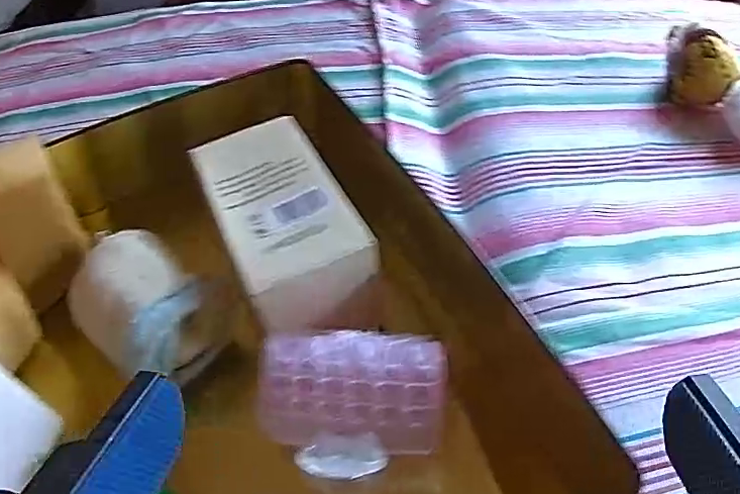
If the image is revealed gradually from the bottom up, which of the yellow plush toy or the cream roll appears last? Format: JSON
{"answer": "the yellow plush toy"}

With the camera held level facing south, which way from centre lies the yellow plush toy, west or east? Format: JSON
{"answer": "west"}

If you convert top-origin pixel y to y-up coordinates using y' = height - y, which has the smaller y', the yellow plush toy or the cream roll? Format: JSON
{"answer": "the cream roll"}

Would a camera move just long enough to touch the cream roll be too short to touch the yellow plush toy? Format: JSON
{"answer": "yes"}

